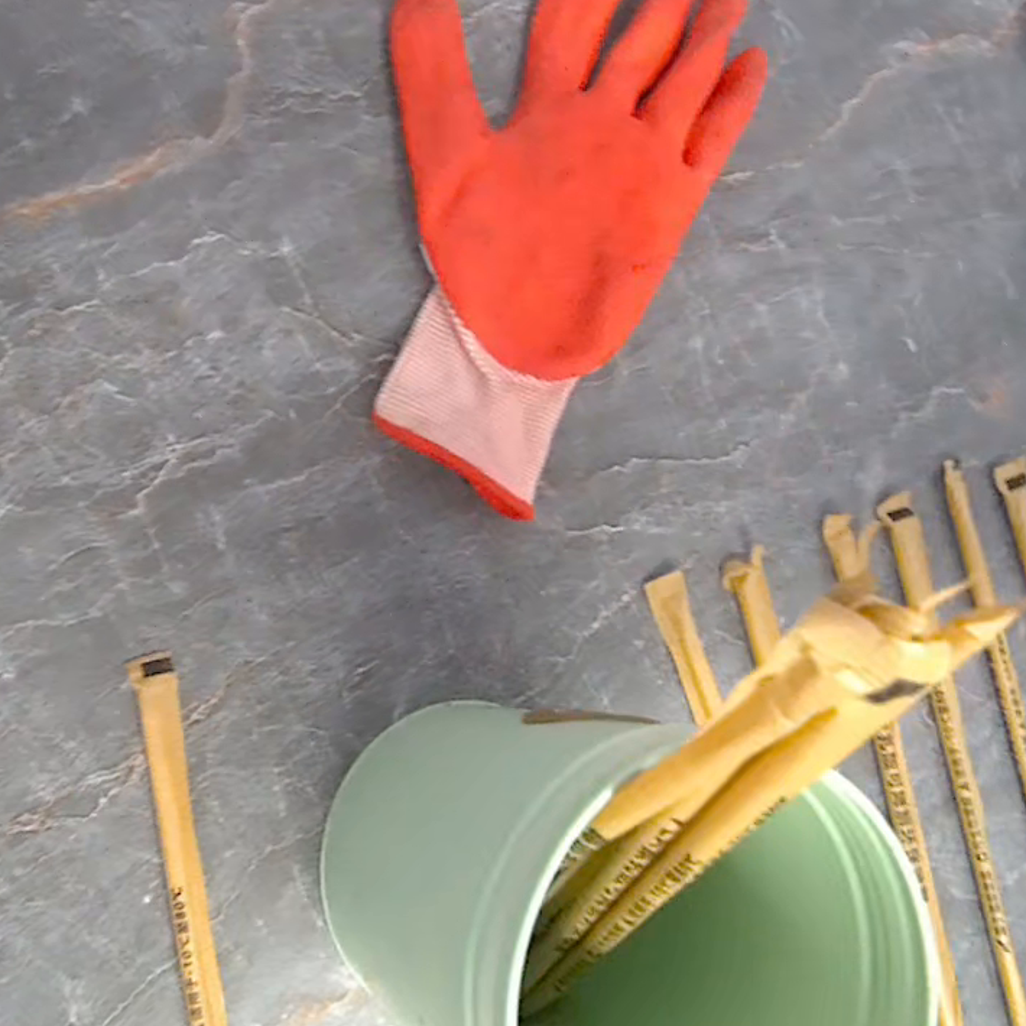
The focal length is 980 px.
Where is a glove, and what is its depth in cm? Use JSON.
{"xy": [558, 204], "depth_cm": 36.1}
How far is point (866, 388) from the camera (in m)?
0.411
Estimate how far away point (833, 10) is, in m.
0.417
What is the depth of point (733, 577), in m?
0.383
